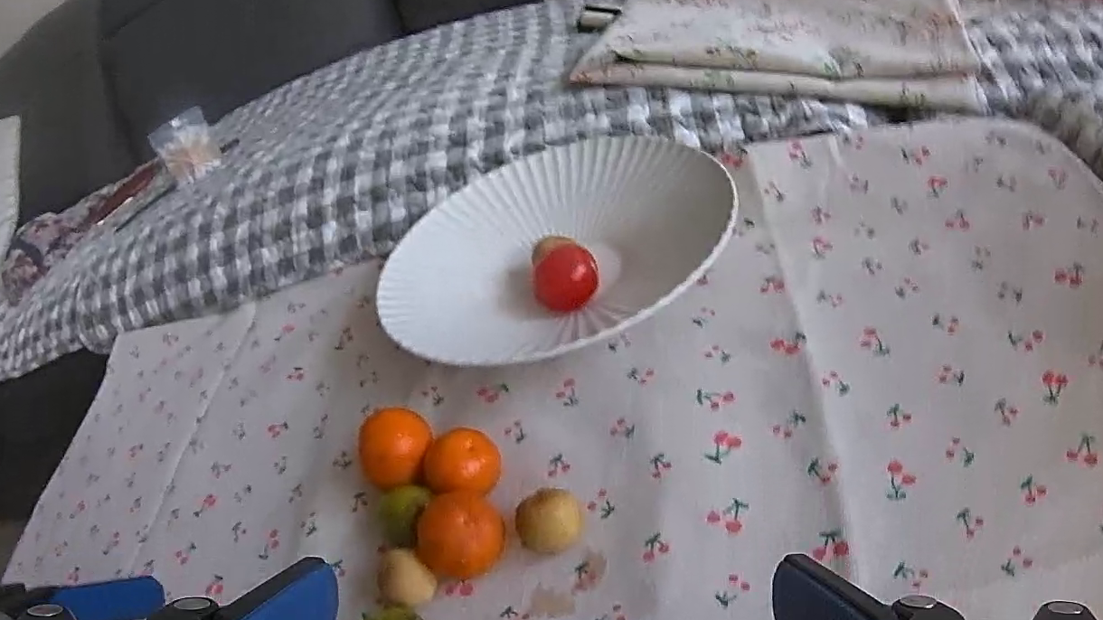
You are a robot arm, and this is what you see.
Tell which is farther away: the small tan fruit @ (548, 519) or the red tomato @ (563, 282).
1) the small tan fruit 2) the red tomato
2) the red tomato

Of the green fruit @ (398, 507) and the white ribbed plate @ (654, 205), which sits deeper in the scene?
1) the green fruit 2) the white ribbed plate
2) the white ribbed plate

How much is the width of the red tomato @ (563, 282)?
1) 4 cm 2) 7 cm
1) 4 cm

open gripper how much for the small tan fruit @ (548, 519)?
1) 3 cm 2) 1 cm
1) 3 cm

